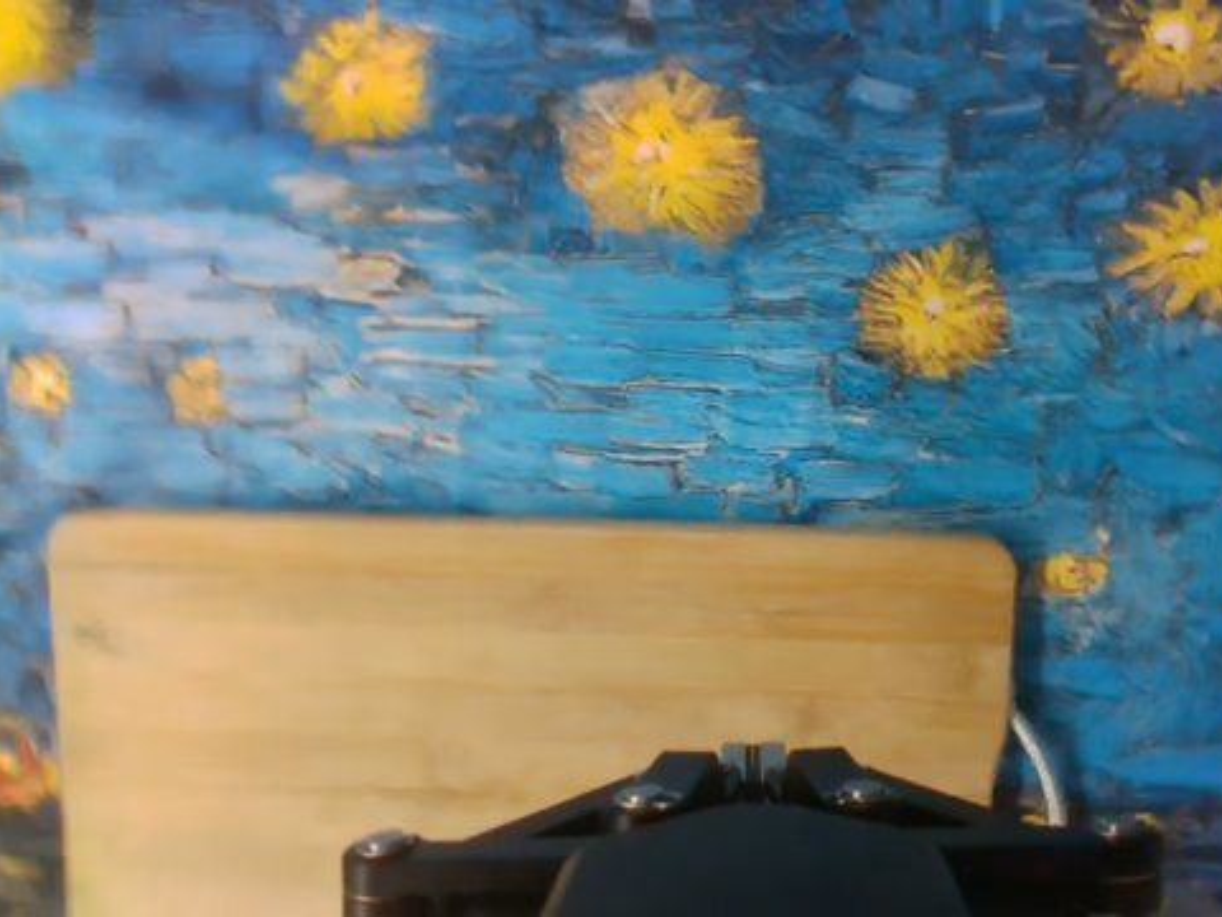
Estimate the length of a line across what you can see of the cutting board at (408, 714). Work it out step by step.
Real size: about 33.3 cm
Edges: (59, 714), (1004, 714)
Apparent size = 1004 - 59 = 945 px
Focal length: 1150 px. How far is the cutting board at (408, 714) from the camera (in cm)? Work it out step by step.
Distance from the camera = focal length * real size / apparent size = 1150 * 33.3 / 945 = 40.5 cm
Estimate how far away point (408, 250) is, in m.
0.397
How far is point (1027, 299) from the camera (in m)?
0.400
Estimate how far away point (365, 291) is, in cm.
39.9
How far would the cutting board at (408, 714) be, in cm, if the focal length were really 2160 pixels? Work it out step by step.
Distance from the camera = focal length * real size / apparent size = 2160 * 33.3 / 945 = 76.1 cm
